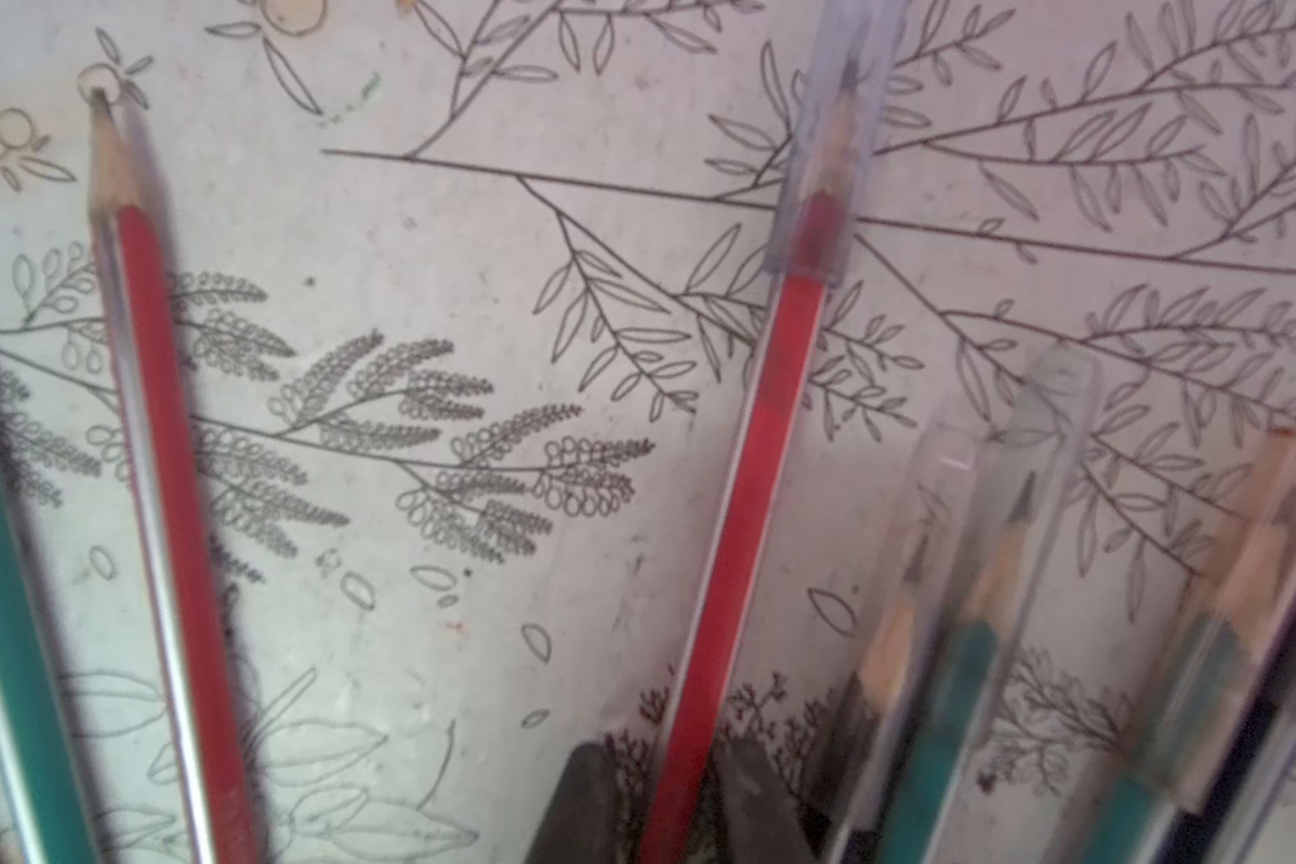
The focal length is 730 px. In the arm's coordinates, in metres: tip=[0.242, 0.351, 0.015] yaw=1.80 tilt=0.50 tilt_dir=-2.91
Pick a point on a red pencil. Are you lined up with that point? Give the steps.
Red pencil: pixel (758, 435)
Where the gripper would land: (667, 786)
Offset right in the image ~ 0.012 m
Offset up in the image ~ 0.043 m
Image right, in the arm's axes = (cos(yaw), sin(yaw)) = (cos(1.80), sin(1.80)) = (-0.227, 0.974)
Image up, in the arm's axes = (-sin(yaw), cos(yaw)) = (-0.974, -0.227)
Move = offset right * image right + offset up * image up = 0.012 * (-0.227, 0.974) + 0.043 * (-0.974, -0.227) = (-0.045, 0.002) m
New position = tip + move = (0.242, 0.351) + (-0.045, 0.002) = (0.197, 0.353) m
Distance to move = sqrt((-0.045)**2 + 0.002**2) = 0.045 m
Lined up (within 0.02 m)? 0.045 >= 0.02, so no
